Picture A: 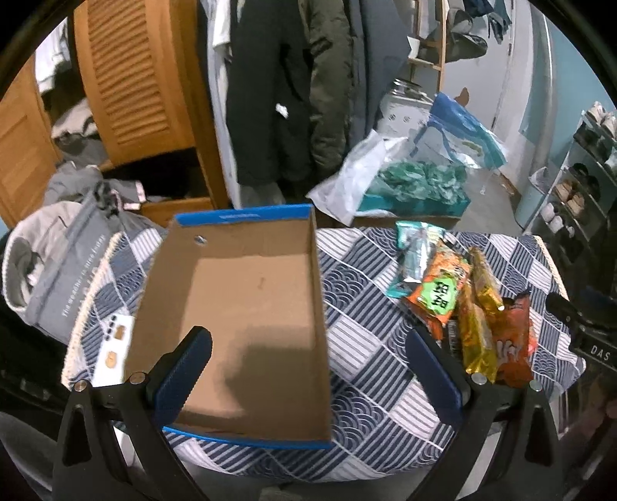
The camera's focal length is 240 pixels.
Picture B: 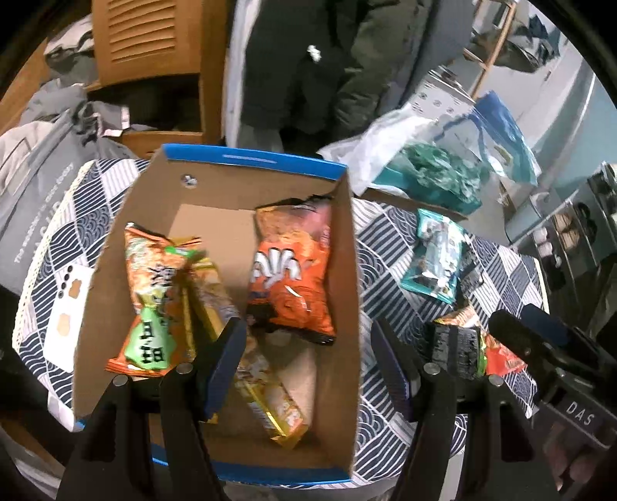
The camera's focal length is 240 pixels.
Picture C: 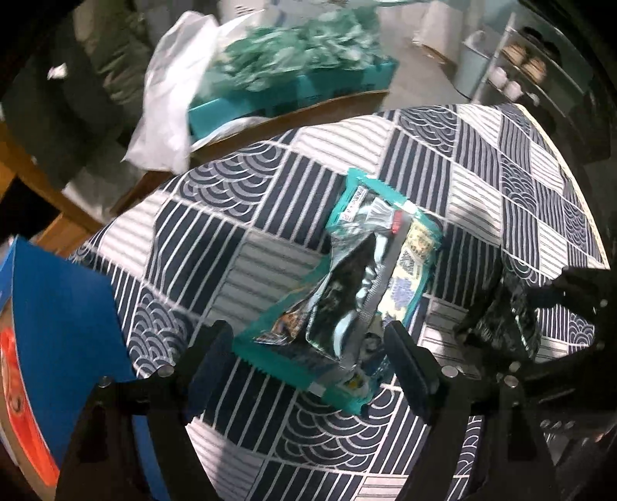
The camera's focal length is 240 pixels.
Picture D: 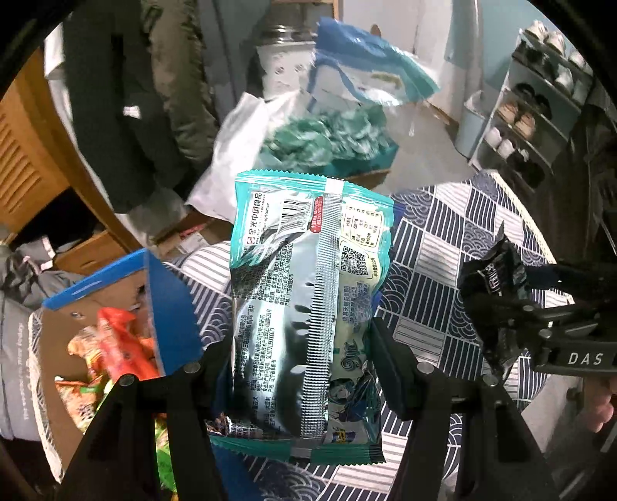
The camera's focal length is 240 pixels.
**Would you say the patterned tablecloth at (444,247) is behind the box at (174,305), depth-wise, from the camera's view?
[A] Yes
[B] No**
[A] Yes

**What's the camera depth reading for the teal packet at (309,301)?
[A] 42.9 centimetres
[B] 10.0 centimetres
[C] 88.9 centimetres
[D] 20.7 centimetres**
[B] 10.0 centimetres

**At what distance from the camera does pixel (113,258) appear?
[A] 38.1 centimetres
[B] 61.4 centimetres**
[B] 61.4 centimetres

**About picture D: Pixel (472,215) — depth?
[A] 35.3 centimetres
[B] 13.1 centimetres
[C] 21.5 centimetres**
[A] 35.3 centimetres

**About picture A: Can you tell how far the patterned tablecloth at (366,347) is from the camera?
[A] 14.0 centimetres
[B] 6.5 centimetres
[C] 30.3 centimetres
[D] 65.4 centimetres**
[C] 30.3 centimetres

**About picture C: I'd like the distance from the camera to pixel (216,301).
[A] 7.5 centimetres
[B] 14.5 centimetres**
[B] 14.5 centimetres

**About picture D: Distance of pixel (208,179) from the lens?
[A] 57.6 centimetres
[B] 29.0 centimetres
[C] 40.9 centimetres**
[C] 40.9 centimetres

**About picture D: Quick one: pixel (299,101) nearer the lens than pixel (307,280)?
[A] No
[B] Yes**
[A] No

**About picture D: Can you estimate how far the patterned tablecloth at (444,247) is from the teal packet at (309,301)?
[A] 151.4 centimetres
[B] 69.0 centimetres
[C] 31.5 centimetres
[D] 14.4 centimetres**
[C] 31.5 centimetres

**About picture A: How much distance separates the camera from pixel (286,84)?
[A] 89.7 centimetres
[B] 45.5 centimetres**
[B] 45.5 centimetres

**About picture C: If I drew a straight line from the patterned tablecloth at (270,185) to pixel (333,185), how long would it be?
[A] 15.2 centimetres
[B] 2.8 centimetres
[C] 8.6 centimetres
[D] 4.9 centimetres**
[D] 4.9 centimetres

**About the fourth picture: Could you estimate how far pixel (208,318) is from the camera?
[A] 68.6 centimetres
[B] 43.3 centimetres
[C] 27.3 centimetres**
[C] 27.3 centimetres

